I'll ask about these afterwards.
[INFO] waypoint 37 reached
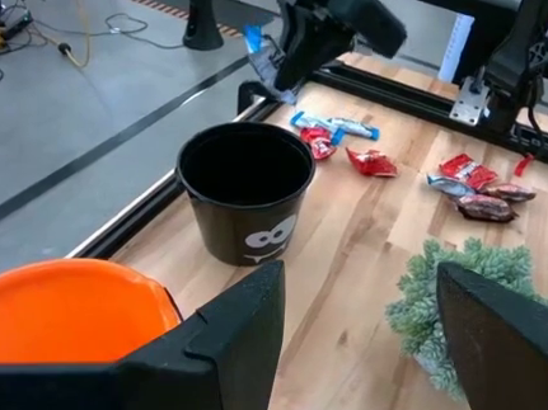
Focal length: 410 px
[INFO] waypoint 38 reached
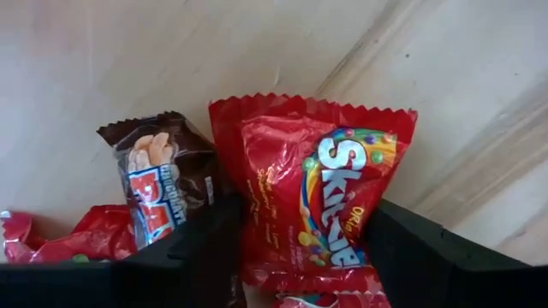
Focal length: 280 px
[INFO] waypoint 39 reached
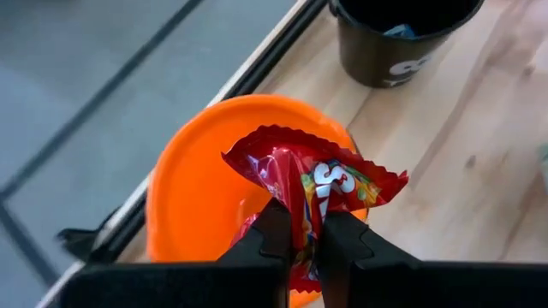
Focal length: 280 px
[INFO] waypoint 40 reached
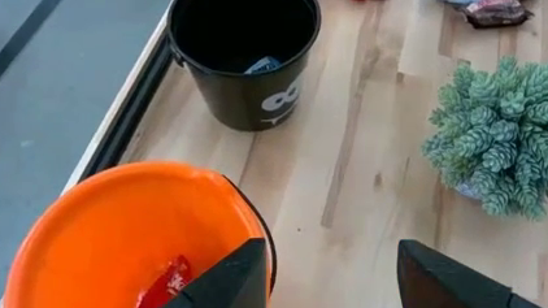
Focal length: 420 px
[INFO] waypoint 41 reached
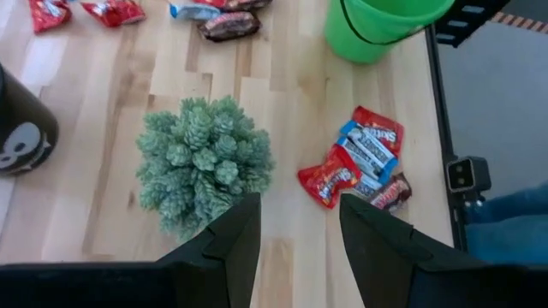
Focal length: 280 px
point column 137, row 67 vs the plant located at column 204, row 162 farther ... point column 137, row 67
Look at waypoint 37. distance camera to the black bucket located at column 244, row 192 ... 55.1 cm
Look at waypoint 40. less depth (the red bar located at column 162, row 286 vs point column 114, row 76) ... the red bar located at column 162, row 286
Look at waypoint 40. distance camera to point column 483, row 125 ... 34.5 cm
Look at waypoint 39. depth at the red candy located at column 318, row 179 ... 9.2 cm
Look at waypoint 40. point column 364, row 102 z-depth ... 50.1 cm
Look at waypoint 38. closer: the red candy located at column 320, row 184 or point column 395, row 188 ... the red candy located at column 320, row 184
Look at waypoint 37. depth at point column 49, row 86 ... 234.5 cm
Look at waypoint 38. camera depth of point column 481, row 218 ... 11.3 cm
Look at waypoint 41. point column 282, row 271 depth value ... 35.8 cm
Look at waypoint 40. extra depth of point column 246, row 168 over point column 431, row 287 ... 38.0 cm
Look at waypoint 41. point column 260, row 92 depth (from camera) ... 42.6 cm
